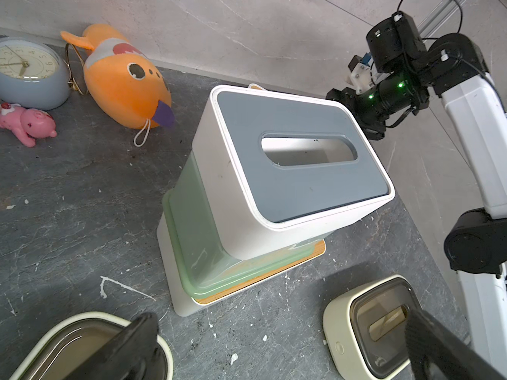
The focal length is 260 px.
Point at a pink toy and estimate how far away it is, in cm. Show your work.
Location: (24, 121)
Edges: (16, 137), (29, 109)
Apparent size = √((29 - 16)² + (137 - 109)²) = 31 px
Actual size ≈ 3.8 cm
Distance from the camera = focal length · actual size / apparent size = 260 · 3.8 / 31 = 31.9 cm
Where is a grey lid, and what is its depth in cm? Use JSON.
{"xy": [293, 189], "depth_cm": 19.5}
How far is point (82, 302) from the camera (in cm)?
29.1
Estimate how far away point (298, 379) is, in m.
0.374
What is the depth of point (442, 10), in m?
0.711
